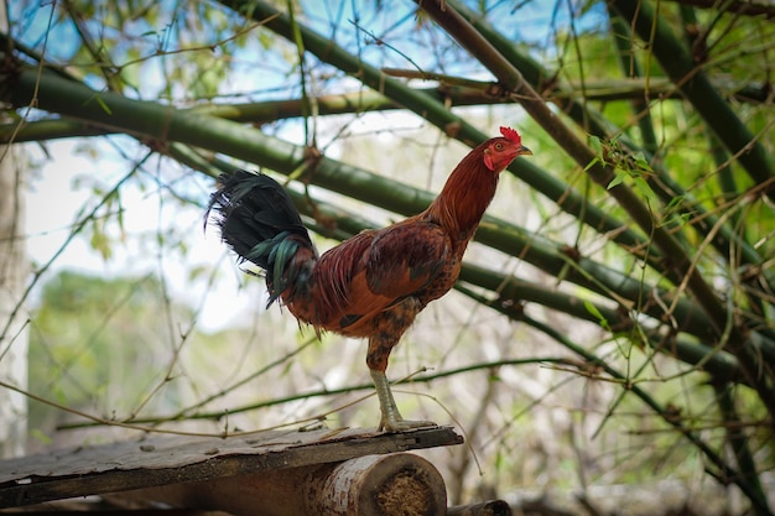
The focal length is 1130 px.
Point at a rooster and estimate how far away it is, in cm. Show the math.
Position in the image: (364, 259)
Endpoints: (240, 259), (473, 234)
Apparent size = √((473 - 240)² + (259 - 234)²) = 234 px
Actual size ≈ 31.0 cm
Distance = focal length × actual size / apparent size = 1130 × 31.0 / 234 = 149.7 cm
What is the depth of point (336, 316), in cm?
149.5
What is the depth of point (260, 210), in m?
1.530
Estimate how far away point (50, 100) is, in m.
1.621
